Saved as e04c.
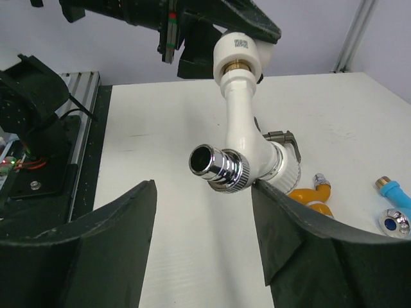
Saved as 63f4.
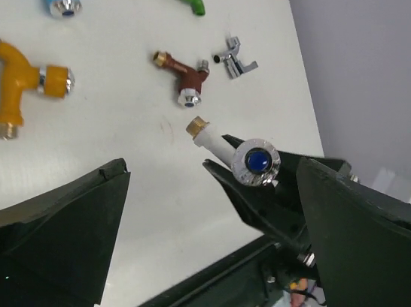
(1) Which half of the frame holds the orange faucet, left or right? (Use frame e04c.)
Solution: right
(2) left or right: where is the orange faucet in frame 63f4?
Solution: left
